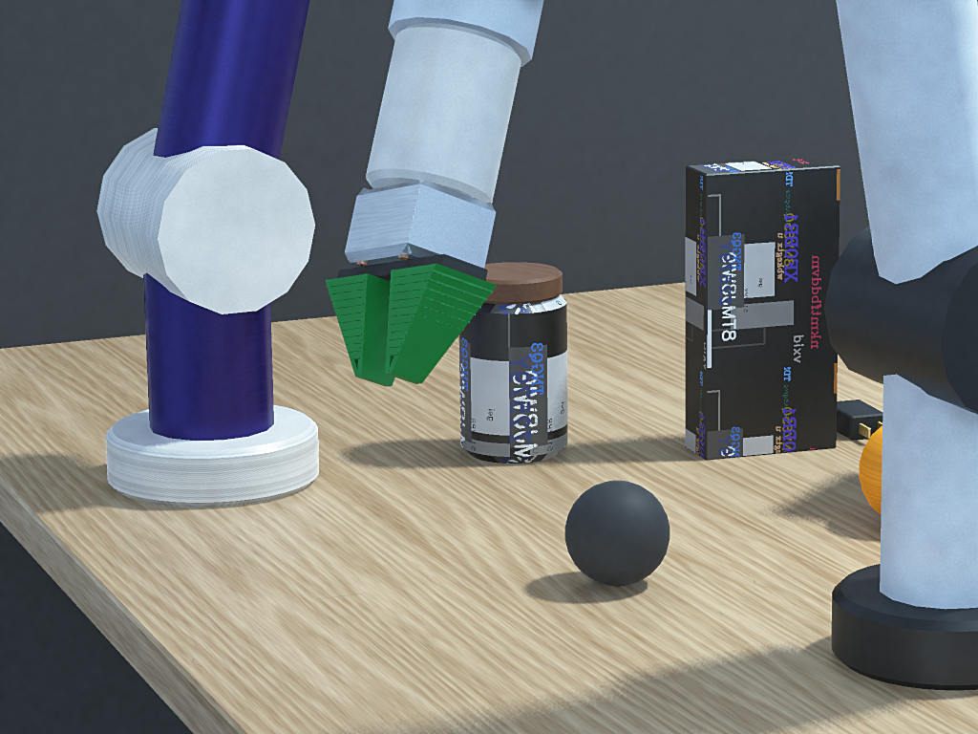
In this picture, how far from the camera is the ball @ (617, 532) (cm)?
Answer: about 156 cm
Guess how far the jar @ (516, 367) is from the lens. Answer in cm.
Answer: about 182 cm
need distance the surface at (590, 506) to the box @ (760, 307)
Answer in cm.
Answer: about 31 cm
